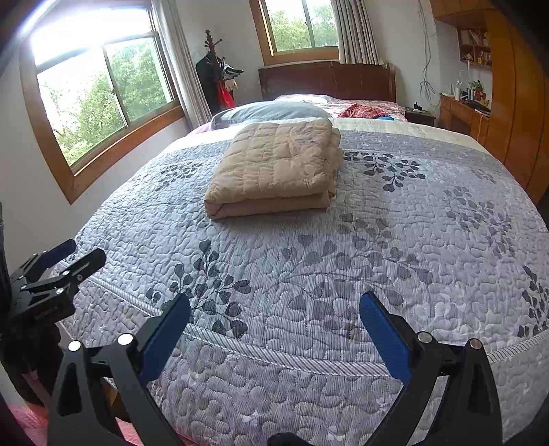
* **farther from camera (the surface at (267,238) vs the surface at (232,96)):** surface at (232,96)
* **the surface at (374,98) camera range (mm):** 2085
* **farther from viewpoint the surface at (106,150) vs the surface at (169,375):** surface at (106,150)
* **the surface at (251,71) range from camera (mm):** 2298
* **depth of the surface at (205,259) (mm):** 330
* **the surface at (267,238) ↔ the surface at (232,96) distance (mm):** 2704
